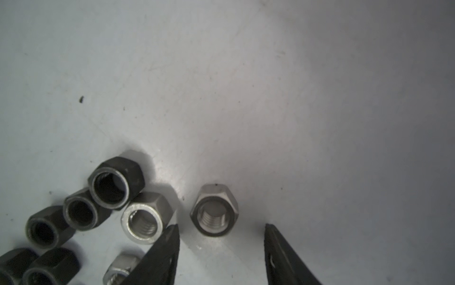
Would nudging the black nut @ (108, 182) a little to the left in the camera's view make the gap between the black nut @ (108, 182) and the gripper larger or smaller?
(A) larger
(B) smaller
A

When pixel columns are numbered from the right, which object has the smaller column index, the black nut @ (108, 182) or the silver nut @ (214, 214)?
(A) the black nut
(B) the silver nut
B

